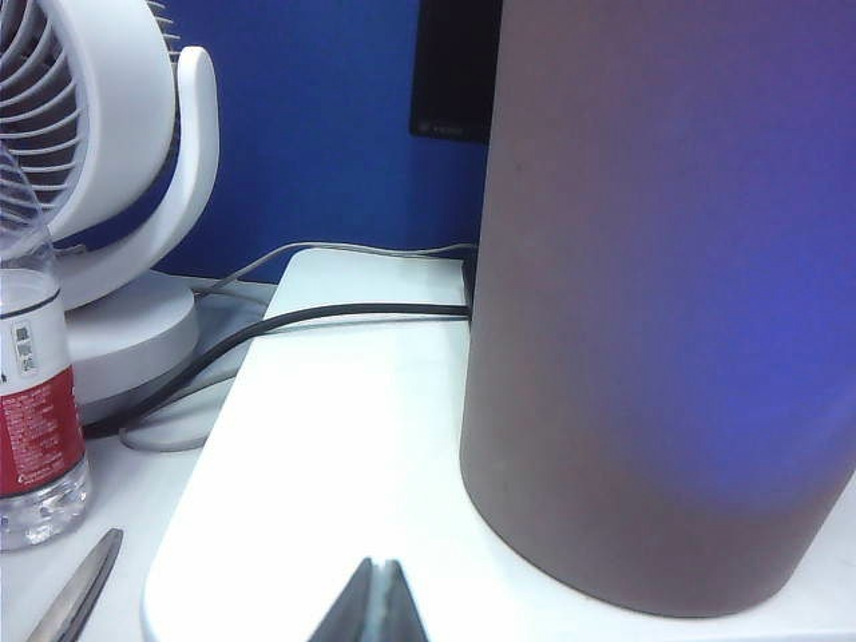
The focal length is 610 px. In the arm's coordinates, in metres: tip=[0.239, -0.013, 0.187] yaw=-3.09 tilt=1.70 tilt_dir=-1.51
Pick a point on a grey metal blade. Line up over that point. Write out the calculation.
Grey metal blade: at (74, 589)
Spot straight below the gripper: below the picture
Error right in the picture ≈ -0.151 m
Error up in the picture ≈ 0.144 m
Picture right, in the arm's axes = (cos(yaw), sin(yaw)) = (cos(-3.09), sin(-3.09)) = (-0.999, -0.052)
Picture up, in the arm's axes = (-sin(yaw), cos(yaw)) = (0.052, -0.999)
Move = error right × picture right + error up × picture up = -0.151 × (-0.999, -0.052) + 0.144 × (0.052, -0.999) = (0.158, -0.136) m
New position = tip + move = (0.239, -0.013) + (0.158, -0.136) = (0.397, -0.149) m
Length of the move = √(0.158² + (-0.136)²) = 0.208 m
Lined up already (within 0.02 m)? 0.208 ≥ 0.02, so no
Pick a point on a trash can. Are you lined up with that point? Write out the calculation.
Trash can: at (669, 309)
Spot straight below the gripper: below the picture
Error right in the picture ≈ 0.079 m
Error up in the picture ≈ 0.104 m
Picture right, in the arm's axes = (cos(yaw), sin(yaw)) = (cos(-3.09), sin(-3.09)) = (-0.999, -0.052)
Picture up, in the arm's axes = (-sin(yaw), cos(yaw)) = (0.052, -0.999)
Move = error right × picture right + error up × picture up = 0.079 × (-0.999, -0.052) + 0.104 × (0.052, -0.999) = (-0.074, -0.108) m
New position = tip + move = (0.239, -0.013) + (-0.074, -0.108) = (0.165, -0.121) m
Length of the move = √((-0.074)² + (-0.108)²) = 0.131 m
Lined up (within 0.02 m)? 0.131 ≥ 0.02, so no
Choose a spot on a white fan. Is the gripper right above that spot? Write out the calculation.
White fan: at (95, 134)
Spot straight below the gripper: below the picture
Error right in the picture ≈ -0.180 m
Error up in the picture ≈ 0.264 m
Picture right, in the arm's axes = (cos(yaw), sin(yaw)) = (cos(-3.09), sin(-3.09)) = (-0.999, -0.052)
Picture up, in the arm's axes = (-sin(yaw), cos(yaw)) = (0.052, -0.999)
Move = error right × picture right + error up × picture up = -0.180 × (-0.999, -0.052) + 0.264 × (0.052, -0.999) = (0.194, -0.254) m
New position = tip + move = (0.239, -0.013) + (0.194, -0.254) = (0.433, -0.267) m
Length of the move = √(0.194² + (-0.254)²) = 0.320 m
Lined up (within 0.02 m)? 0.320 ≥ 0.02, so no
